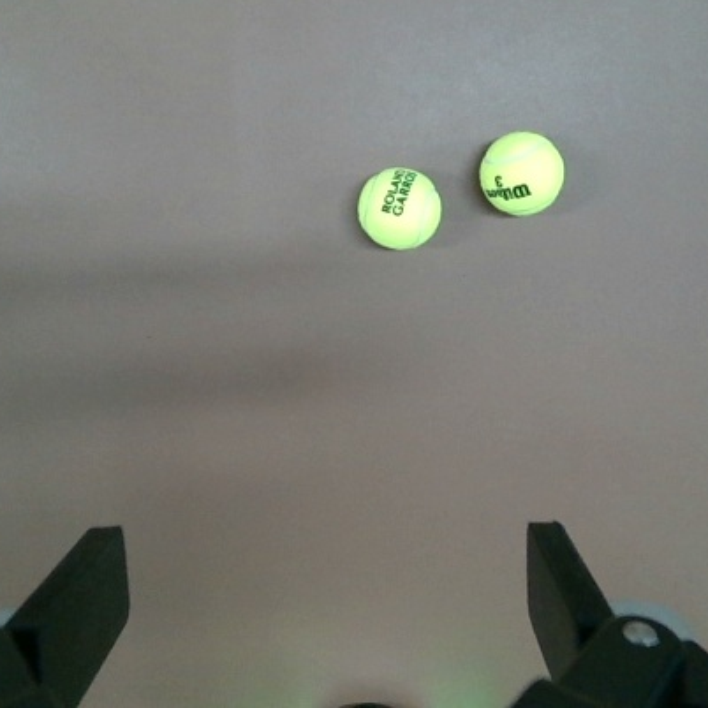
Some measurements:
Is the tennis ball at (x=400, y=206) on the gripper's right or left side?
I'm going with right.
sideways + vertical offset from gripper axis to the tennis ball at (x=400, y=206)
Move 0.037 meters right and 0.080 meters up.
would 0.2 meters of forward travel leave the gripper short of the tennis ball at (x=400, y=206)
Yes
